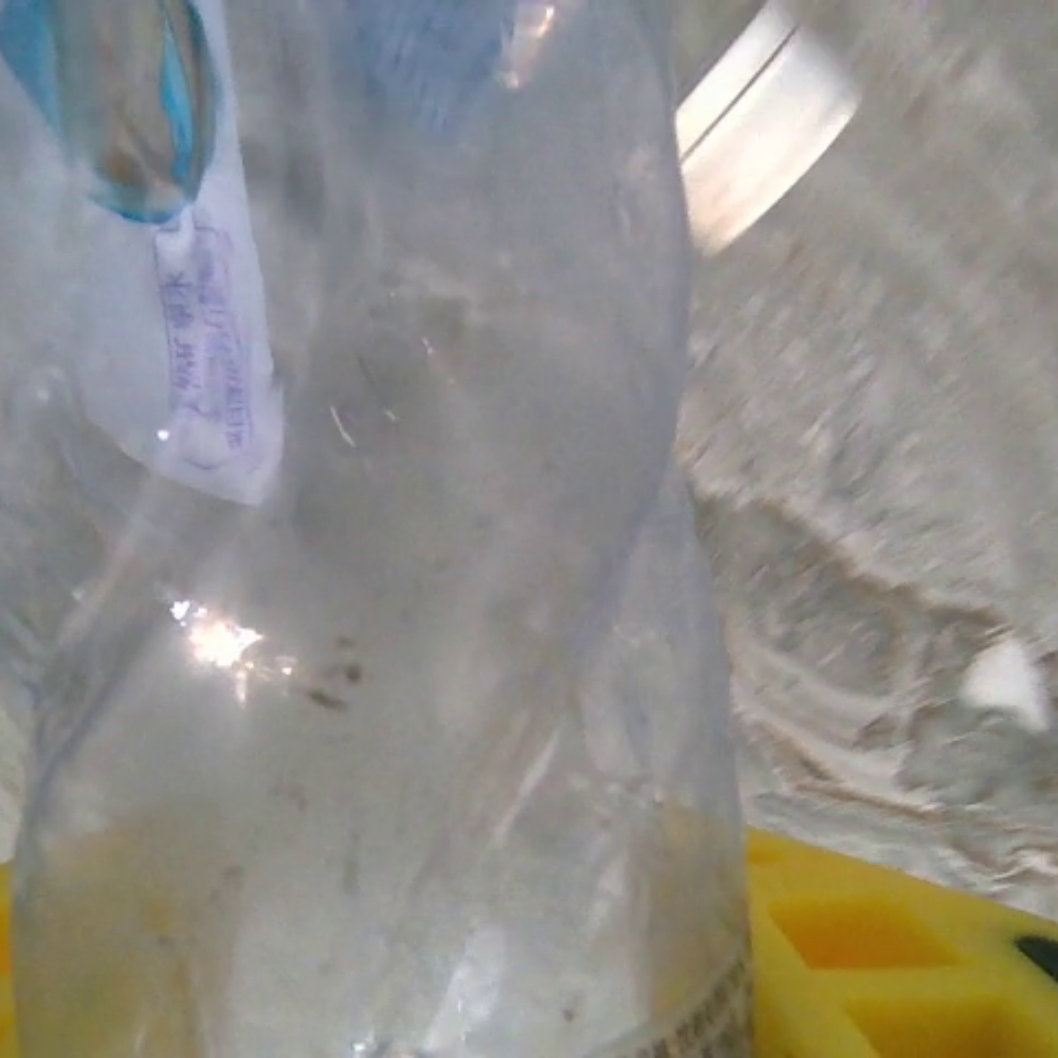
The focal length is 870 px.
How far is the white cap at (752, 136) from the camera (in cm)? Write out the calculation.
Real size ≈ 2.8 cm
Edges: (695, 88), (799, 177)
Size in pixels = √((799 - 695)² + (177 - 88)²) = 137 px
Depth = focal length · real size / size in pixels = 870 · 2.8 / 137 = 17.8 cm
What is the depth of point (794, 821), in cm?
16.4
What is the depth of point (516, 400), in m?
0.159
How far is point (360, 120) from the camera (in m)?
0.155
